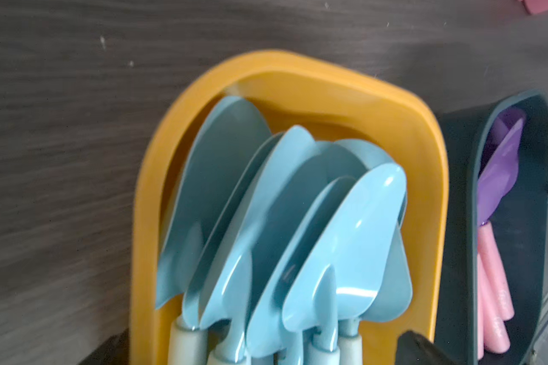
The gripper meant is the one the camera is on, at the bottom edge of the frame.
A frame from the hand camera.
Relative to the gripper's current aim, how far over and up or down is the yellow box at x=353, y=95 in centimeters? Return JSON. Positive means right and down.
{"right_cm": 3.8, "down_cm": -6.8}
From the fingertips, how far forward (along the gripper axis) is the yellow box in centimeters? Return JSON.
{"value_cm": 5.8}
